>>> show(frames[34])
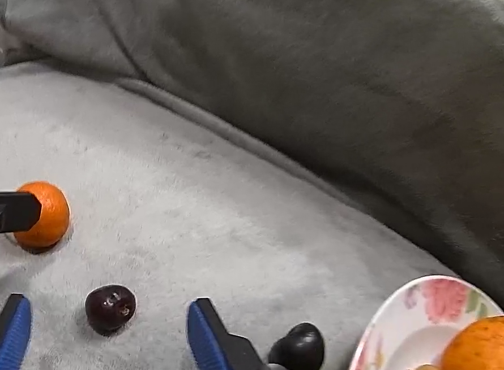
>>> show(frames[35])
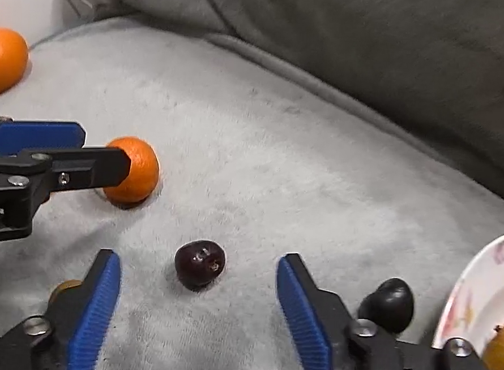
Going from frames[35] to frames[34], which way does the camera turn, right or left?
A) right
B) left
A

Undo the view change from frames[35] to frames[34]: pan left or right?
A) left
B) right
A

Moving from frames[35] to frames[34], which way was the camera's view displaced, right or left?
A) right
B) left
A

